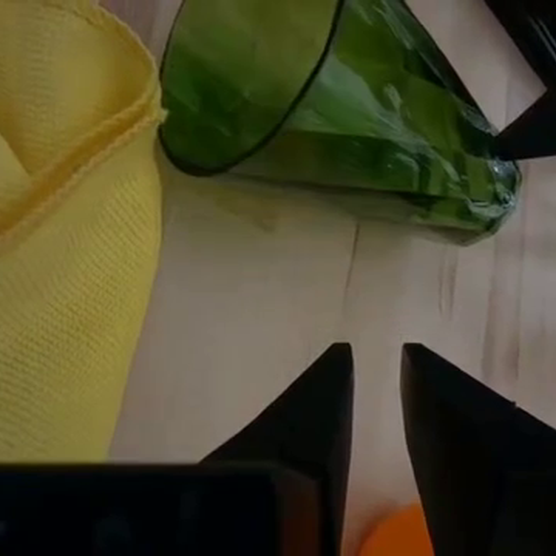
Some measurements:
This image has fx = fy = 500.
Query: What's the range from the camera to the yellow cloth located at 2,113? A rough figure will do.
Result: around 11 cm
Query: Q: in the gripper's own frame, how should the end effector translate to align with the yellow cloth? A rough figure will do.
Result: left 8 cm; up 5 cm
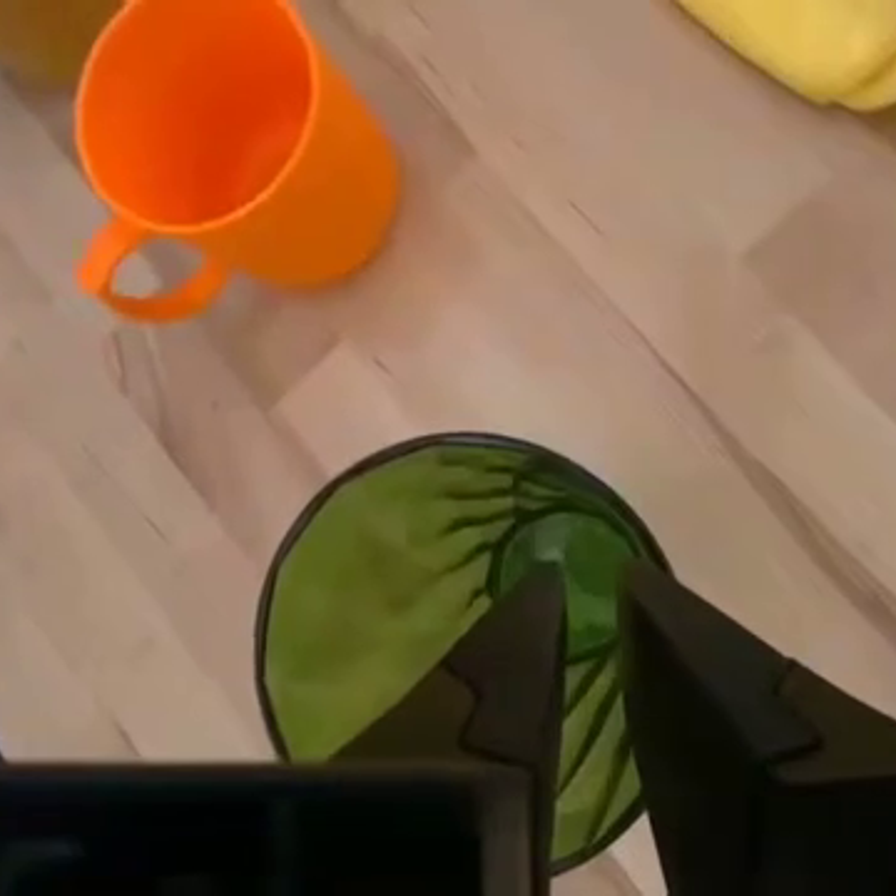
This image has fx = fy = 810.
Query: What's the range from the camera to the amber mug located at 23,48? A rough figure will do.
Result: around 34 cm
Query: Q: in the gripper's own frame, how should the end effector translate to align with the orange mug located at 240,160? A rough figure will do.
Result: left 13 cm; up 5 cm
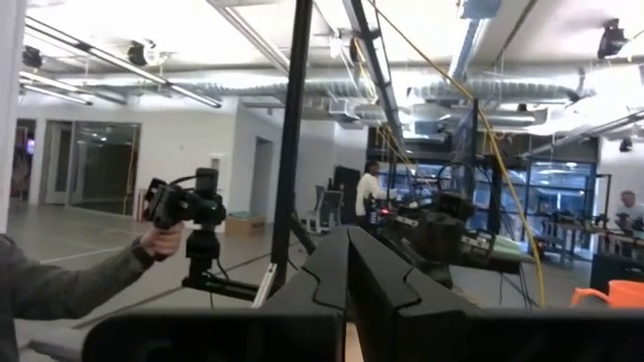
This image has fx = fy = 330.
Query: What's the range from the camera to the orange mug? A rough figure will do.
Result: around 36 cm
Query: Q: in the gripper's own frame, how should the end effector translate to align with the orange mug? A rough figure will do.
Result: right 32 cm; down 19 cm
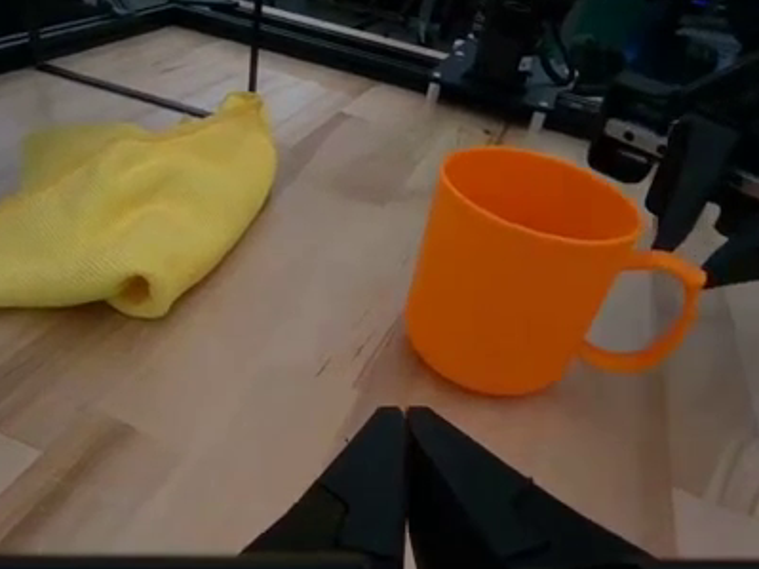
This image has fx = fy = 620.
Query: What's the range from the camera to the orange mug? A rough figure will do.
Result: around 23 cm
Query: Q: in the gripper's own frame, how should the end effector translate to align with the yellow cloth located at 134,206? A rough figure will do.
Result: left 12 cm; up 1 cm
